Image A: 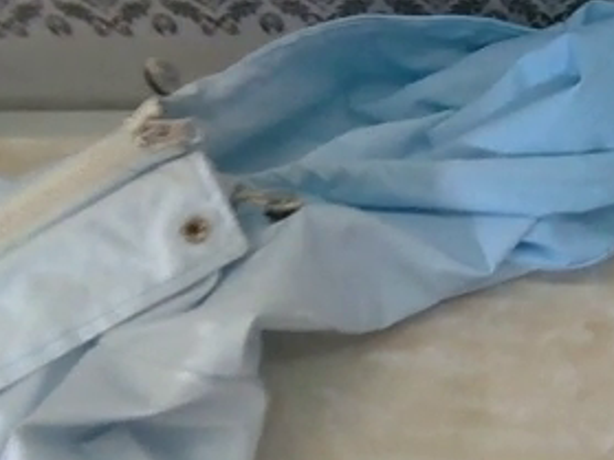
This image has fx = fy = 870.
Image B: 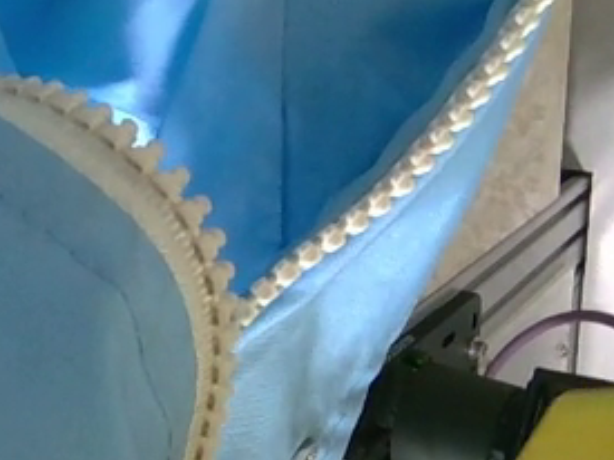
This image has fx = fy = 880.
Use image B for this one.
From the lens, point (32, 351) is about 7.5 cm away.
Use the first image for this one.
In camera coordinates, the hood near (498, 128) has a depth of 36.9 cm.
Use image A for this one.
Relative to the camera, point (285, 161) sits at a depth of 45.5 cm.
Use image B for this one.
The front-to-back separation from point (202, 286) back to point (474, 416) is 35.1 cm.
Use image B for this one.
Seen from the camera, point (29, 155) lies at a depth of 7.9 cm.
